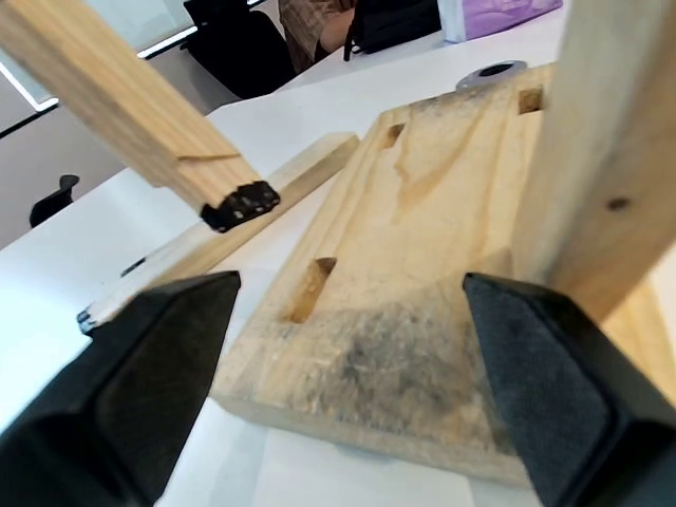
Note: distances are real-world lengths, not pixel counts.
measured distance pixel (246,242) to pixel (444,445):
0.199 meters.
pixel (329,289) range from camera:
0.130 meters.
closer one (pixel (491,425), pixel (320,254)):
Pixel (491,425).
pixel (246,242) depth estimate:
0.243 meters.
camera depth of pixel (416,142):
0.184 meters.
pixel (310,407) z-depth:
0.100 meters.
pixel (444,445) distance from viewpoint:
0.083 meters.
